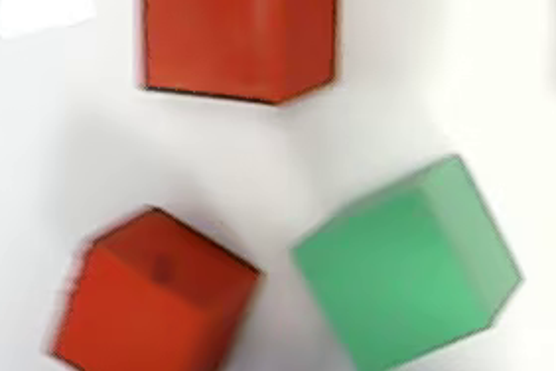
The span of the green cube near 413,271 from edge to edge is 28 millimeters.
